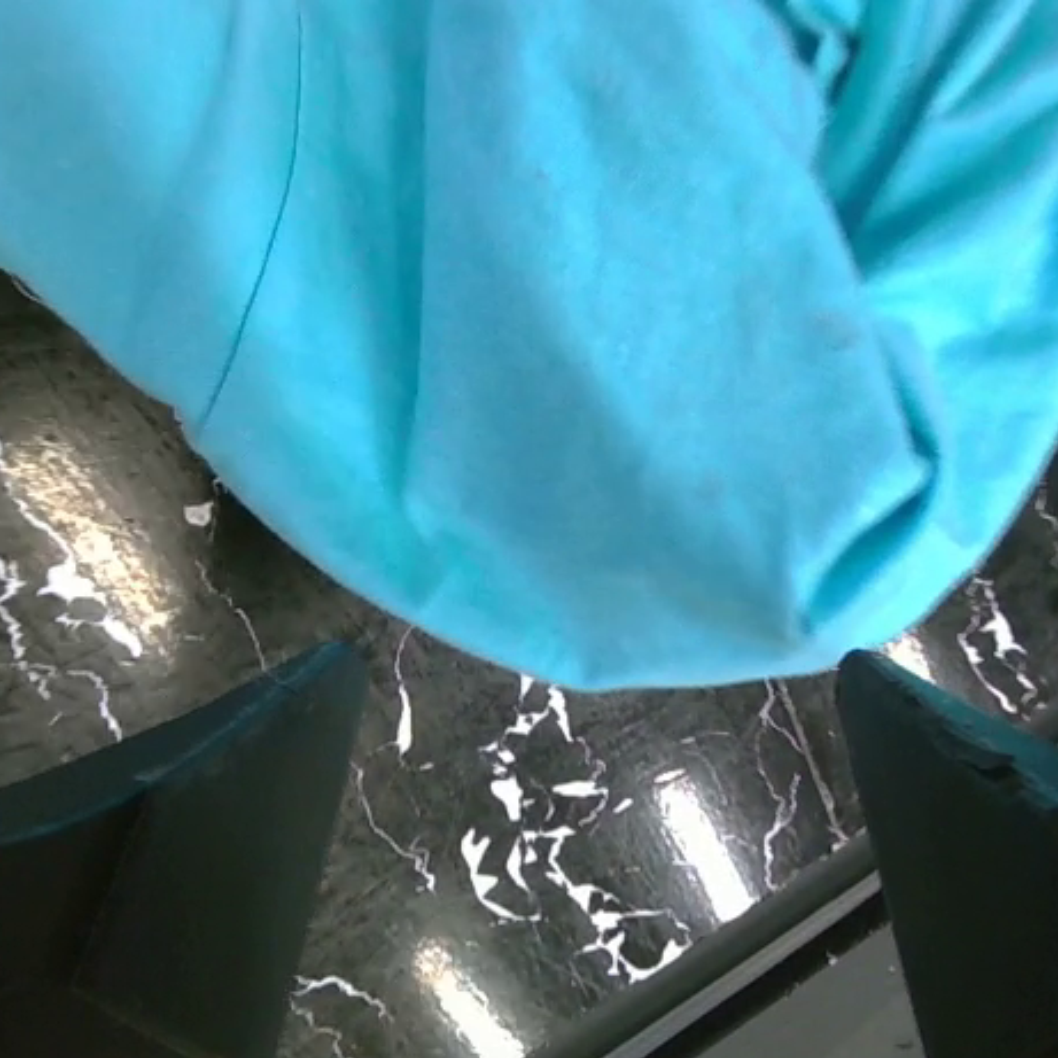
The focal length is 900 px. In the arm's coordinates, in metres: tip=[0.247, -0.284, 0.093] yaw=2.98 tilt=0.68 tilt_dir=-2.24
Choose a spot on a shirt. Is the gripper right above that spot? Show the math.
Shirt: pixel (563, 299)
Going straight down, the gripper lands at: (533, 604)
Gap right in the image ≈ -0.001 m
Gap up in the image ≈ 0.061 m
Image right, in the arm's axes = (cos(yaw), sin(yaw)) = (cos(2.98), sin(2.98)) = (-0.987, 0.161)
Image up, in the arm's axes = (-sin(yaw), cos(yaw)) = (-0.161, -0.987)
Move = gap right × image right + gap up × image up = -0.001 × (-0.987, 0.161) + 0.061 × (-0.161, -0.987) = (-0.009, -0.060) m
Target = tip + move = (0.247, -0.284) + (-0.009, -0.060) = (0.238, -0.344) m
Length of the move = √((-0.009)² + (-0.060)²) = 0.061 m
Lined up (within 0.02 m)? 0.061 ≥ 0.02, so no
